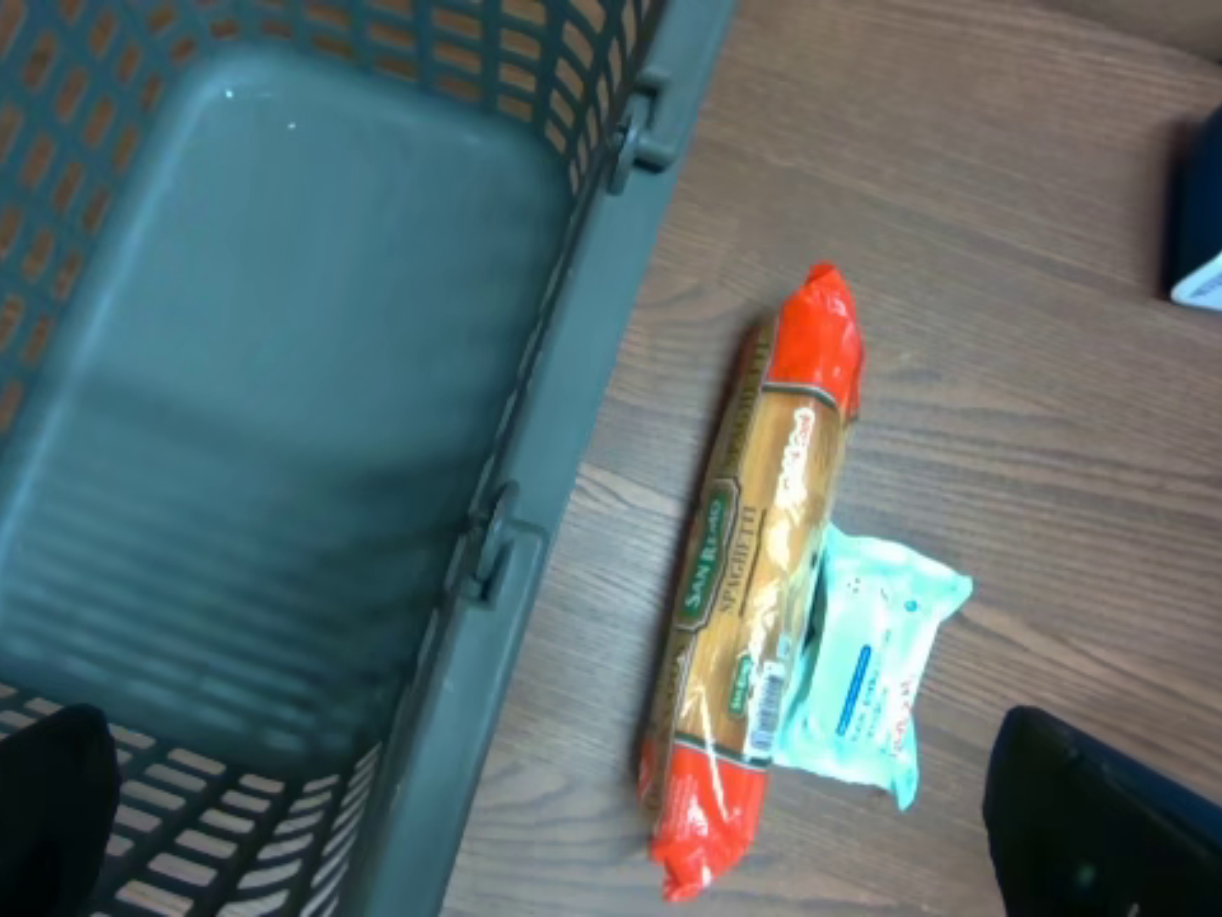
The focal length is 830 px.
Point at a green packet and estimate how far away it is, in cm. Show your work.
Position in the image: (887, 594)
Edges: (839, 778), (903, 547)
Apparent span = √((903 − 839)² + (778 − 547)²) = 240 px
Physical span ≈ 12.2 cm
Distance = focal length × physical span / apparent span = 830 × 12.2 / 240 = 42.2 cm
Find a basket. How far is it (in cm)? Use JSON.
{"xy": [187, 263], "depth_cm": 44.1}
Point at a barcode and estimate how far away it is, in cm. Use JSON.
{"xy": [770, 704], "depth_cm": 38.8}
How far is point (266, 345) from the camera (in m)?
0.44
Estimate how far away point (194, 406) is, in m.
0.43
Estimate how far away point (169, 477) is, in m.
0.42
